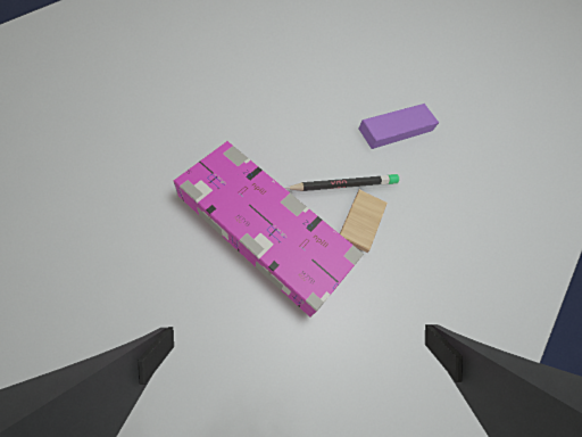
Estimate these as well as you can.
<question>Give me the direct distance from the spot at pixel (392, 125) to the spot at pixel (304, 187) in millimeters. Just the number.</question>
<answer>129</answer>
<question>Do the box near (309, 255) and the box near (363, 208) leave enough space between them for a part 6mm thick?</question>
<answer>Yes.</answer>
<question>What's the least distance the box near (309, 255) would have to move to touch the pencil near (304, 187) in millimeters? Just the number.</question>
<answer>12</answer>
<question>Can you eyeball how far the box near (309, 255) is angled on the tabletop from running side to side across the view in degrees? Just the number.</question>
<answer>41</answer>
